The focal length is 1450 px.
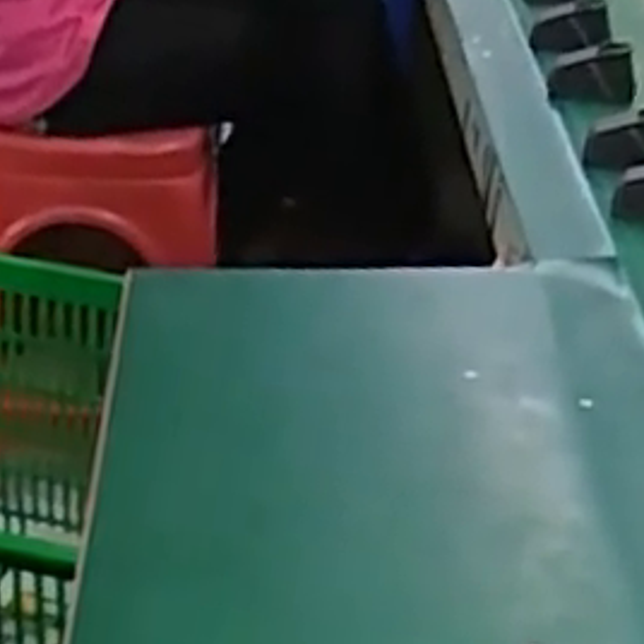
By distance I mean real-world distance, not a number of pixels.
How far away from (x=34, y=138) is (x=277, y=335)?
1013mm

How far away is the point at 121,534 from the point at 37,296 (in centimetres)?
96.4

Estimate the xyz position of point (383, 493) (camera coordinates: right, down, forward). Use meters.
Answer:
(0.030, 0.083, 0.696)

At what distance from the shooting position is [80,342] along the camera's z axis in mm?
1631

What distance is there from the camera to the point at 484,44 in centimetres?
125.4

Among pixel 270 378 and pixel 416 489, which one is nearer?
pixel 416 489

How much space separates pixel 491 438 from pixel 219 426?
14.0 centimetres

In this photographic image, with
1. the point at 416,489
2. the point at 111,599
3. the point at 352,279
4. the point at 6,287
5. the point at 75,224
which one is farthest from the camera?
the point at 75,224

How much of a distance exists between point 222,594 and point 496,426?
0.194 meters

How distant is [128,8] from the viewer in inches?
74.72

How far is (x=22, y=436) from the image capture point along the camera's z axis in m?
1.820

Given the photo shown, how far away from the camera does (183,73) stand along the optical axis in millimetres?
1958

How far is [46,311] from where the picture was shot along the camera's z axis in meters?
1.595

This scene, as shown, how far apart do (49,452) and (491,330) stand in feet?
3.612

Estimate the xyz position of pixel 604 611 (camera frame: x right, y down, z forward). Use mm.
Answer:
(121, 124, 613)

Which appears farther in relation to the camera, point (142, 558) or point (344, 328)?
point (344, 328)

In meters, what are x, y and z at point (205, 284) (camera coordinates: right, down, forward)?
(-0.069, -0.022, 0.867)

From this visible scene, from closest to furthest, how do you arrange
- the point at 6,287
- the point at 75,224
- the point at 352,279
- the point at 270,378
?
the point at 270,378 → the point at 352,279 → the point at 6,287 → the point at 75,224

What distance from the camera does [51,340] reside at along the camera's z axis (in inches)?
64.27

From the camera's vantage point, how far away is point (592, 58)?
3.868ft

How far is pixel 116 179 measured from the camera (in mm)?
1764

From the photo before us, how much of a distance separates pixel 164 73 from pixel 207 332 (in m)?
1.199
